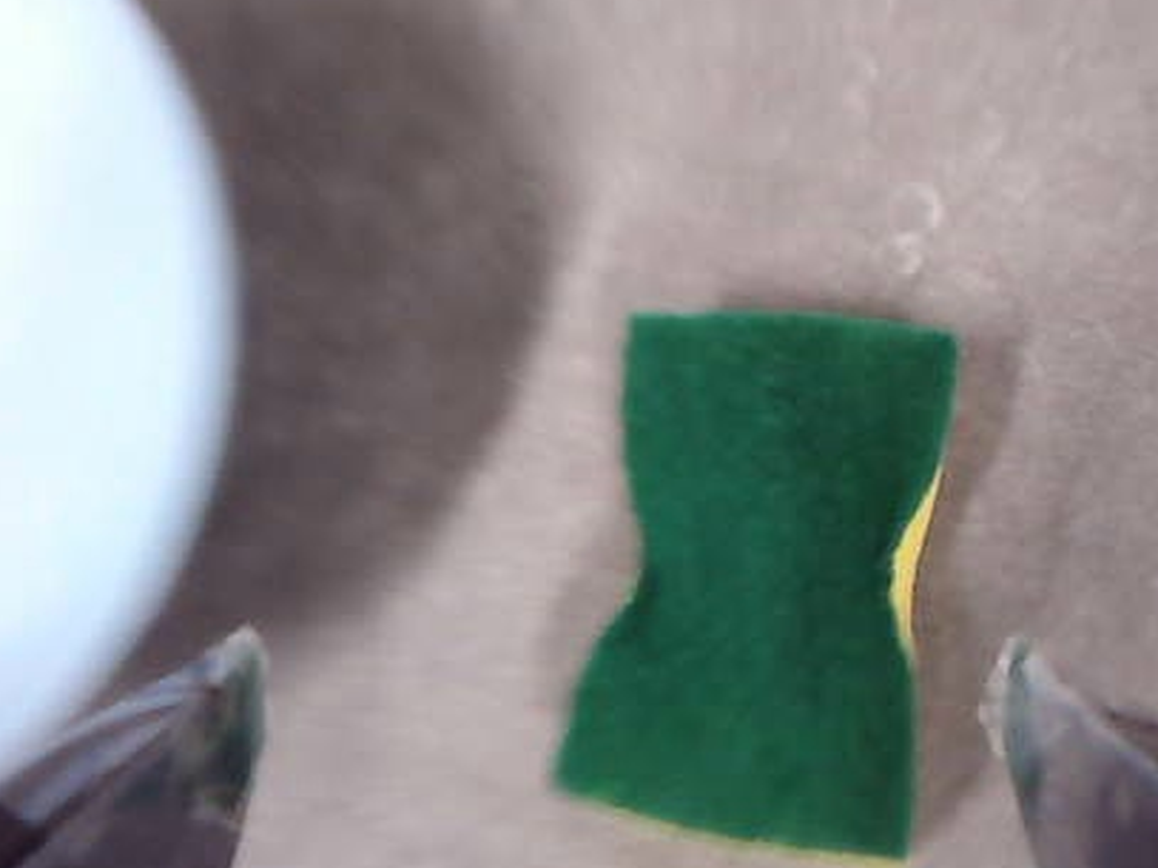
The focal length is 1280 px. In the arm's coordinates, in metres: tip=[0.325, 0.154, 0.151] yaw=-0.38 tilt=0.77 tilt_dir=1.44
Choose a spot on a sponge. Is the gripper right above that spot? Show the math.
Sponge: pixel (744, 695)
Where the gripper would land: (767, 781)
Offset right in the picture ≈ -0.003 m
Offset up in the picture ≈ 0.016 m
Picture right, in the arm's axes = (cos(yaw), sin(yaw)) = (cos(-0.38), sin(-0.38)) = (0.929, -0.371)
Picture up, in the arm's axes = (-sin(yaw), cos(yaw)) = (0.371, 0.929)
Move = offset right · picture right + offset up · picture up = -0.003 · (0.929, -0.371) + 0.016 · (0.371, 0.929) = (0.003, 0.016) m
Target = tip + move = (0.325, 0.154) + (0.003, 0.016) = (0.328, 0.170) m
Distance to move = √(0.003² + 0.016²) = 0.016 m
Lined up (within 0.02 m)? 0.016 < 0.02, so yes
